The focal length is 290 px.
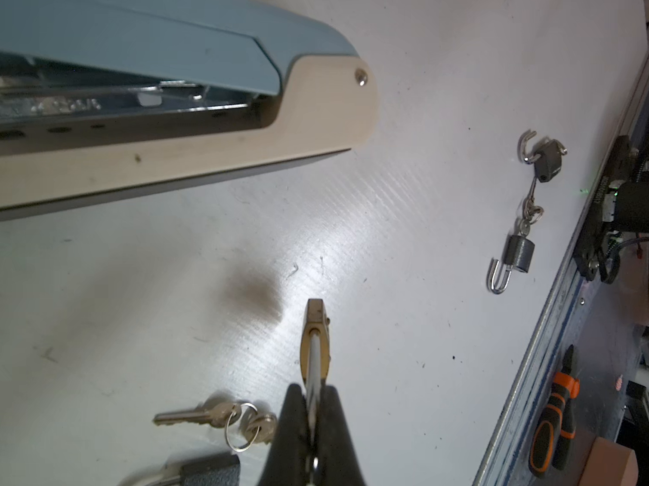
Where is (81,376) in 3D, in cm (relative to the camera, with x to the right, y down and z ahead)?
(-9.8, 5.0, 11.3)

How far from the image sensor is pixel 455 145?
8.93 inches

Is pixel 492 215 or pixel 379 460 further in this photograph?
pixel 492 215

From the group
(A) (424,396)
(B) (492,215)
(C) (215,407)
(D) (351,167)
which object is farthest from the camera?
(B) (492,215)

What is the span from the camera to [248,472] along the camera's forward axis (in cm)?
16.1

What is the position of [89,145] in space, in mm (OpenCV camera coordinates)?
(-65, -26, 77)

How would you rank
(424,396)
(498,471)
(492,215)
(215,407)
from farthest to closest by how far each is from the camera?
(498,471) > (492,215) > (424,396) > (215,407)

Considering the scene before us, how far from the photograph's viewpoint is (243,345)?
0.150 m

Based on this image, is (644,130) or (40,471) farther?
(644,130)

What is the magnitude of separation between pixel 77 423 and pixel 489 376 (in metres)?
0.336

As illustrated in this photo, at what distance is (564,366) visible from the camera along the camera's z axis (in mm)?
387

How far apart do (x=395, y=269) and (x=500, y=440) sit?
10.69 inches

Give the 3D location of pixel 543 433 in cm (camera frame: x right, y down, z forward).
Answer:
(26.5, 21.7, 36.1)

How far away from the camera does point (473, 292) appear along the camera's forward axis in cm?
26.7

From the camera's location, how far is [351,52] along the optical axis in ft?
0.394

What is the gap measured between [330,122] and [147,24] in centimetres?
6.6

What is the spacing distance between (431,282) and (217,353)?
0.546 feet

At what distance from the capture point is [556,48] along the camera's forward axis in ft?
0.976

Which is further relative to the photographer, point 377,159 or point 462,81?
point 462,81

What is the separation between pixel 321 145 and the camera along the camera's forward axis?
114mm

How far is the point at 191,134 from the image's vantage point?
0.091 meters

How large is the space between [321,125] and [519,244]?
0.260m

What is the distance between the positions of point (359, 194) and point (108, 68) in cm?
13.2
